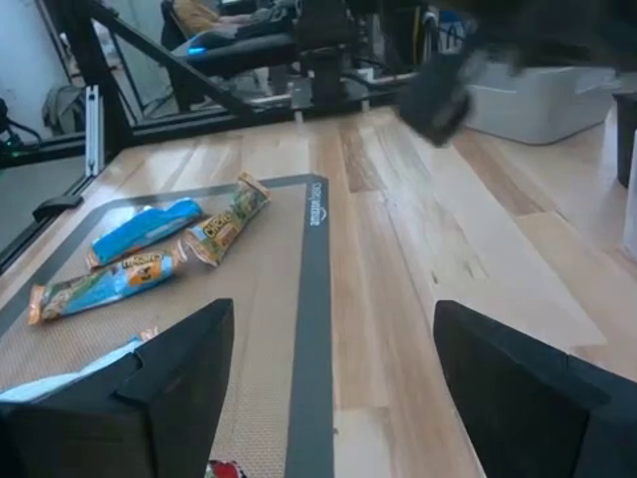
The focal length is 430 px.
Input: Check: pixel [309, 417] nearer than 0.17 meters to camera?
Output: No.
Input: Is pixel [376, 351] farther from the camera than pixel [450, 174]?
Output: No.
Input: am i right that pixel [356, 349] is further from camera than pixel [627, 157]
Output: No.
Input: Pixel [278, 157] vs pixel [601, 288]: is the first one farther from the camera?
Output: Yes.
